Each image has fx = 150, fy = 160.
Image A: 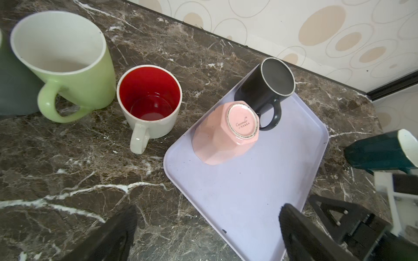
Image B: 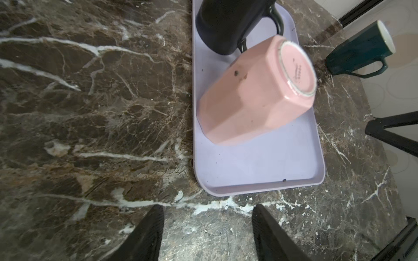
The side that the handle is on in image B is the right.
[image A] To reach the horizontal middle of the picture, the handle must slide right.
